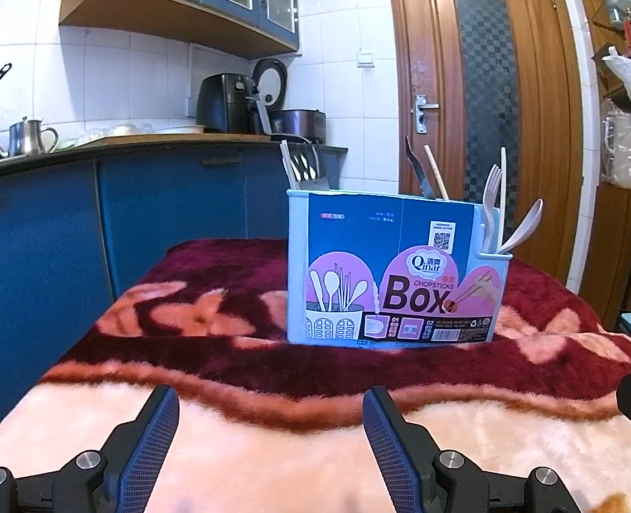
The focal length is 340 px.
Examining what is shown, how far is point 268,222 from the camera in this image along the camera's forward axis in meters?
1.125

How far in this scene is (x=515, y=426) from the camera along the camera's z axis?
0.166m

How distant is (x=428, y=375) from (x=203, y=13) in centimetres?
131.0

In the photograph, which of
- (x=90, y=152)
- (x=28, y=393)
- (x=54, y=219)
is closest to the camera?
(x=28, y=393)

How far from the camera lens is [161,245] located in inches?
28.28

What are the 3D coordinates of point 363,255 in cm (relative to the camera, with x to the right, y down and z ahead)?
(3.4, -0.1, 24.1)

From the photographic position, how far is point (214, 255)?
19.04 inches

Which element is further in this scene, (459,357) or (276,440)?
(459,357)

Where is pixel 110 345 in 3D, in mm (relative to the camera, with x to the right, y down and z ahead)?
(-168, 70, 240)

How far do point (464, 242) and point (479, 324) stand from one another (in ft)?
0.256

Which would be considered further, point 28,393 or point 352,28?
point 352,28

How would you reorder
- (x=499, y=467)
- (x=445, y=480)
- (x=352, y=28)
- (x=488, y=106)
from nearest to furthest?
(x=445, y=480) → (x=499, y=467) → (x=488, y=106) → (x=352, y=28)

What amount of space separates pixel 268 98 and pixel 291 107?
0.527ft

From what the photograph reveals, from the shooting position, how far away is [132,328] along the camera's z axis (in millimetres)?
296

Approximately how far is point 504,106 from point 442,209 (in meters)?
1.410

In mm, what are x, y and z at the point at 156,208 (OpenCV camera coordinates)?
(-343, -112, 692)

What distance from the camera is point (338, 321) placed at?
25.9 centimetres

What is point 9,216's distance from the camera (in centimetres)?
38.8

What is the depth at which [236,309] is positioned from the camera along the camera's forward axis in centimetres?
32.2

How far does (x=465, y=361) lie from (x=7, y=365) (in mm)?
663

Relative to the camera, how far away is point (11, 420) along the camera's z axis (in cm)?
13.9

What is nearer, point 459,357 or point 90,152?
point 459,357

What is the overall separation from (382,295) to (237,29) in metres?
1.401
